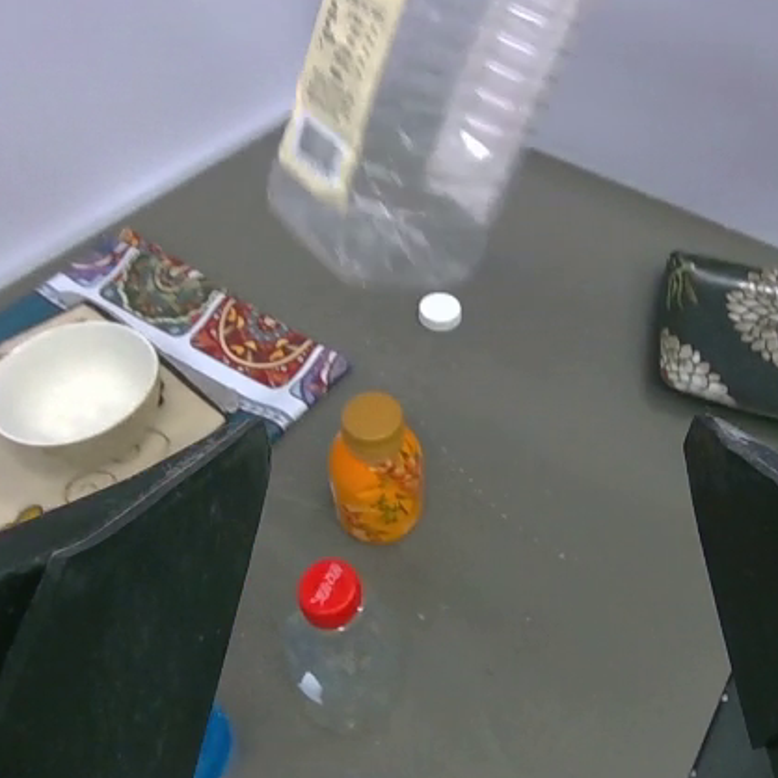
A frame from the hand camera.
Input: Which would a lidar pulse from the camera bounce back from later: the orange juice bottle at (375,462) or the white cap at (442,311)?
Output: the white cap
Input: If this scene were split into depth-ordered layers for compositing, would the layer for the white cap at (442,311) sit below the layer for the orange juice bottle at (375,462)?
Output: yes
